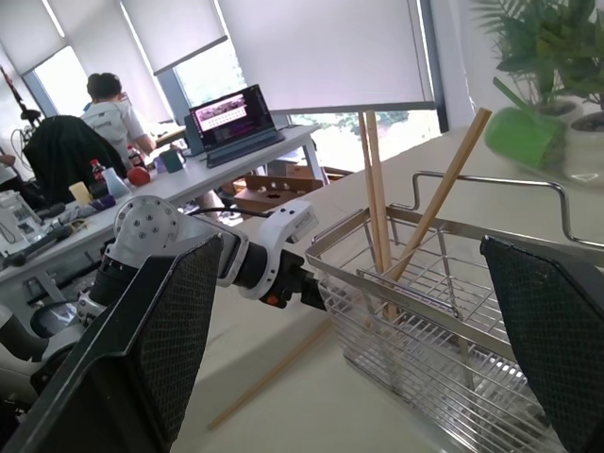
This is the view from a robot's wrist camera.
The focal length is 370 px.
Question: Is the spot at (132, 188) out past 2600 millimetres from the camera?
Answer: No.

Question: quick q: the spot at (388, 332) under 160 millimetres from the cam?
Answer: No.

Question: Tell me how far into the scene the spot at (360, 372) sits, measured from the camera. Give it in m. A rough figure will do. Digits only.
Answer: 0.34

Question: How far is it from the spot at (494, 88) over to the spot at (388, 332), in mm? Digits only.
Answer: 448

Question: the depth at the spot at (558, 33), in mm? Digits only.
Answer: 435

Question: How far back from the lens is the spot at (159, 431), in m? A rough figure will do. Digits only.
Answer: 0.07

